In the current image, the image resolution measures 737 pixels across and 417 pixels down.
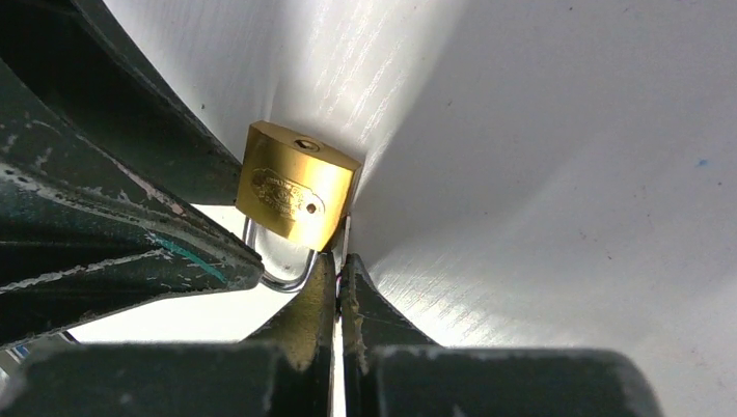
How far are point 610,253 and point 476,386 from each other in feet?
0.32

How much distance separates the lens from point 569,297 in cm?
12.4

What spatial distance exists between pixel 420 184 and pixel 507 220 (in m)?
0.03

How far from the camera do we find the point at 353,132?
0.440 feet

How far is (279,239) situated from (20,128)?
10.1cm

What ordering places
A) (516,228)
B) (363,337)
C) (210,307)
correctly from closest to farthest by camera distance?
1. (363,337)
2. (516,228)
3. (210,307)

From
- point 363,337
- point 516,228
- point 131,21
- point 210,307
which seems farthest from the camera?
point 210,307

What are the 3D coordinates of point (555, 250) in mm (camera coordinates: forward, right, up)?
(121, 50, -11)

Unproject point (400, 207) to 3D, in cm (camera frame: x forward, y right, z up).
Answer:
(13.7, 0.9, 0.0)

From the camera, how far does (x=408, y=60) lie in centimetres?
11.9

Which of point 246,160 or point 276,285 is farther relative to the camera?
point 276,285

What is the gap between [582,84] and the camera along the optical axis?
4.12 inches

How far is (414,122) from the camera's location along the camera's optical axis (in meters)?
0.12

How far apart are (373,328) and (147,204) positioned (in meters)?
0.06

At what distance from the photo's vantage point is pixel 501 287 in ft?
0.43

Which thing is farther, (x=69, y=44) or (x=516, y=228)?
(x=516, y=228)

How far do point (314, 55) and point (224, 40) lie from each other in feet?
0.11

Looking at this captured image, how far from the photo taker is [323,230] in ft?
0.45

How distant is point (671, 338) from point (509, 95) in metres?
0.07

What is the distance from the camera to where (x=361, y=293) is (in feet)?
0.35

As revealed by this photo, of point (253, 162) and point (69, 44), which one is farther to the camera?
point (253, 162)

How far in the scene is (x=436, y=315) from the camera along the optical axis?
14.6 cm

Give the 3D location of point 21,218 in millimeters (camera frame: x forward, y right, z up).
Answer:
(89, -73, -2)
